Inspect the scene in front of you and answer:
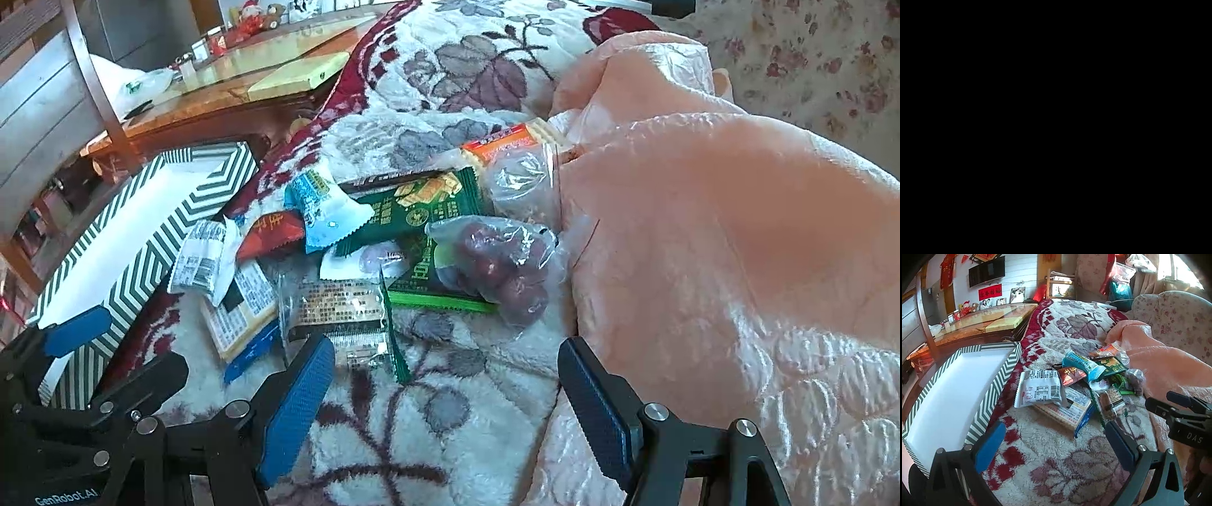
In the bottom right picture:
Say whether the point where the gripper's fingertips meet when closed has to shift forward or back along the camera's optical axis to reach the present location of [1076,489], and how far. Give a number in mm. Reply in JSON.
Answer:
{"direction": "back", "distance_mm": 22}

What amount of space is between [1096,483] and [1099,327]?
1.696ft

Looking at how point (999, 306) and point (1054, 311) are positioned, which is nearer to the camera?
point (1054, 311)

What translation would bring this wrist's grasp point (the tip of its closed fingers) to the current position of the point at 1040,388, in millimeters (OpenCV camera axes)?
(-20, -34, 34)

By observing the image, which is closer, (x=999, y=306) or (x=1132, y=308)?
(x=1132, y=308)

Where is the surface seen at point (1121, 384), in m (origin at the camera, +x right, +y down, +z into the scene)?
(0.130, -0.007, 0.207)

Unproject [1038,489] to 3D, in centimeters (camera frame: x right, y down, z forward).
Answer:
(-2.1, 12.8, 10.8)

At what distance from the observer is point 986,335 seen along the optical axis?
1.655ft

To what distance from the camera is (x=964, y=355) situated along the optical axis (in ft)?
0.928

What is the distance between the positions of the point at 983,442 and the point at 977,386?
0.590 feet

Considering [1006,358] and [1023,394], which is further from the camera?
[1006,358]

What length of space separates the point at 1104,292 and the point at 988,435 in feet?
3.640

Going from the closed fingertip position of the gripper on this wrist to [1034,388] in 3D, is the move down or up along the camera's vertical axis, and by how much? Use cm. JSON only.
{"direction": "up", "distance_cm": 3.3}

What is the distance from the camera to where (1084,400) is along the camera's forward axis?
176mm

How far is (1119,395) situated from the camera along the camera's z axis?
0.186 meters

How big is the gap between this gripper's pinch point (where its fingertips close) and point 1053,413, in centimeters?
3.6

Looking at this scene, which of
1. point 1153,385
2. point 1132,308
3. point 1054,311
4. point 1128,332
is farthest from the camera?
point 1132,308

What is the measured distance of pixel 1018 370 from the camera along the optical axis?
27.1 centimetres

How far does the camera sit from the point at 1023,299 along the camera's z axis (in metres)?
1.453

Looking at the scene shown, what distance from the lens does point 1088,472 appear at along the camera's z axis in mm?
124

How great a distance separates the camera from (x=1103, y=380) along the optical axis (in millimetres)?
235

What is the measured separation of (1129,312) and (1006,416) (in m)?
0.932

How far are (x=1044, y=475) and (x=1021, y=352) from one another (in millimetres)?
261

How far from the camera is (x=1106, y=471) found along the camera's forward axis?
123 millimetres

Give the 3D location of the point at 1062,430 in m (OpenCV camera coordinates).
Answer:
(0.011, 0.062, 0.168)

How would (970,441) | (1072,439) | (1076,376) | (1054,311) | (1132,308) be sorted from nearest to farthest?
(970,441)
(1072,439)
(1076,376)
(1054,311)
(1132,308)

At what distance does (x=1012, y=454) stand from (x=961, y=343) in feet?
2.364
